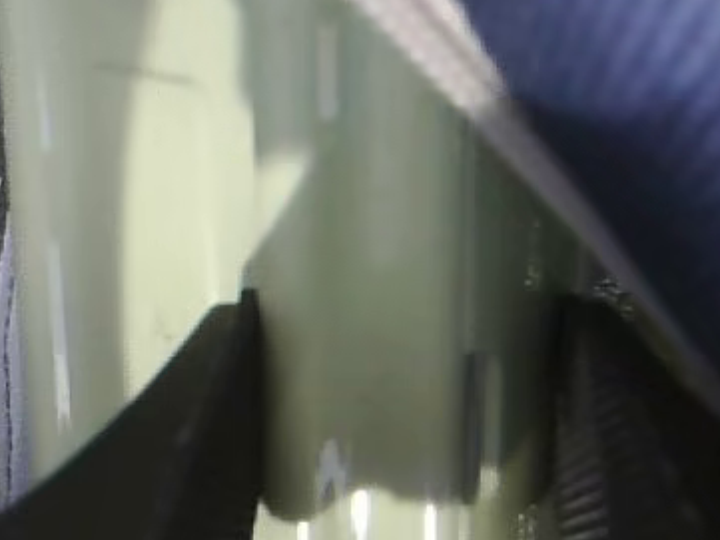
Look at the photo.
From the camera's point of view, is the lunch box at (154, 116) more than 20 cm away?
no
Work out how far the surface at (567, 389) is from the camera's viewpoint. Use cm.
roughly 10.9 cm
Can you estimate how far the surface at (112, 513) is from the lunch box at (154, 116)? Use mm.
roughly 60 mm
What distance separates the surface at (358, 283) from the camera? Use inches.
roughly 4.1 in
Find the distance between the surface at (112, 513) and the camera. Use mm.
roughly 78 mm
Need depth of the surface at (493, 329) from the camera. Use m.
roughly 0.108 m
